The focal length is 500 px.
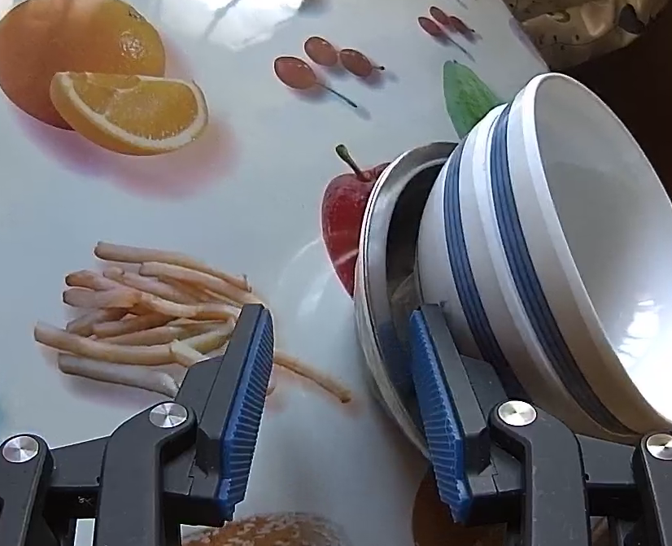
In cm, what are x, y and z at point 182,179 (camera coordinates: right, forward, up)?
(-4.9, 15.1, 2.9)

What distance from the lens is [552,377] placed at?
0.325 ft

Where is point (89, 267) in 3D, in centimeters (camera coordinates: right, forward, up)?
(-6.7, 12.5, 0.0)

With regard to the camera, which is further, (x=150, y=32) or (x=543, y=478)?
(x=150, y=32)

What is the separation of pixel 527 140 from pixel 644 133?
3.326 feet

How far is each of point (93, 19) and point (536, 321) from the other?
0.560ft

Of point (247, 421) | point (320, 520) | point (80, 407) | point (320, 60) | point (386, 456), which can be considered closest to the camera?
point (247, 421)

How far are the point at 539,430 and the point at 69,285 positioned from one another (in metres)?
0.114

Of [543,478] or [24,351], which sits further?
[24,351]

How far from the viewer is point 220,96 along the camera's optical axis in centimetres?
17.1

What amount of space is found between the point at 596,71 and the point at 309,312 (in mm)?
1054

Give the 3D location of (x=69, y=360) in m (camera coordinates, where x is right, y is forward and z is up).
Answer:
(-0.067, 0.113, -0.024)

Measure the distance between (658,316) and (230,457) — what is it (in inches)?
5.49

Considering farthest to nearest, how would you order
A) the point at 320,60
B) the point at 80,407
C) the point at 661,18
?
1. the point at 661,18
2. the point at 320,60
3. the point at 80,407

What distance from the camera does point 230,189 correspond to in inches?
6.33

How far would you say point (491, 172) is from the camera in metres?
0.109

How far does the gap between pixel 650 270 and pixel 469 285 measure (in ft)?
0.289

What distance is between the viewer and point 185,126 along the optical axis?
158 millimetres

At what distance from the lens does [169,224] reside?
0.470 ft

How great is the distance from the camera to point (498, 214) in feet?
0.341

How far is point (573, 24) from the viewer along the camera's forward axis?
57.0 centimetres

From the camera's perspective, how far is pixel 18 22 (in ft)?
0.422

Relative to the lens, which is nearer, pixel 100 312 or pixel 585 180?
pixel 100 312
